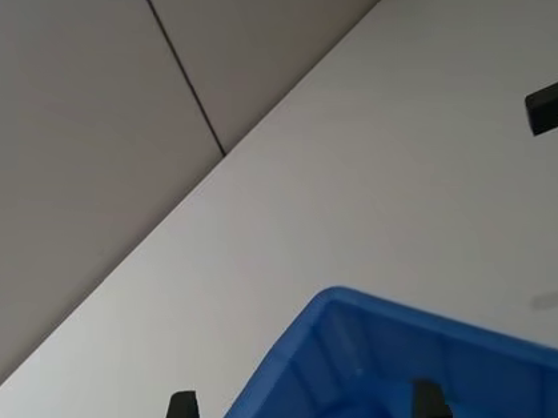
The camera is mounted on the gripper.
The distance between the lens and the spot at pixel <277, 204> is 490 millimeters.
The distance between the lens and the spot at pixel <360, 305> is 278 millimeters.
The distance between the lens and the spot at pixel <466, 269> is 361 millimeters.
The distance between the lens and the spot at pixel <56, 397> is 396 millimeters.
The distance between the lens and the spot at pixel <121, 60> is 480 millimeters.
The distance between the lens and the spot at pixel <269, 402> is 259 millimeters.
